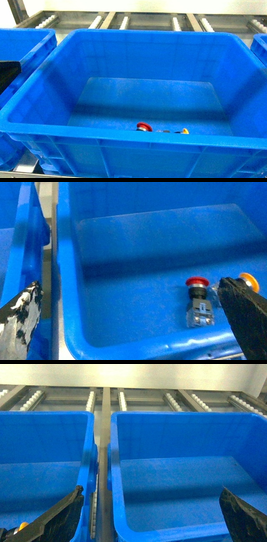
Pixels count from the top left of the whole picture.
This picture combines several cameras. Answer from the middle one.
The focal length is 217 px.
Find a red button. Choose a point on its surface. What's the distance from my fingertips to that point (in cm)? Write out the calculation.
Where the fingertips would meet: pixel (134, 290), depth: about 10.0 cm
Red button: pixel (197, 282), depth: about 35.7 cm
Forward = object depth - fingertip depth = 35.7 - 10.0 = 25.7 cm
Right of the fingertips: about 12.7 cm
Down from the fingertips: about 4.5 cm
Distance = sqrt(forward^2 + right^2 + down^2) = sqrt(25.7^2 + 12.7^2 + 4.5^2) = 29.0 cm
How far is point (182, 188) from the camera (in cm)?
45.6
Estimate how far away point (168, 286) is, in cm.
38.9
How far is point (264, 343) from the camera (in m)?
0.08
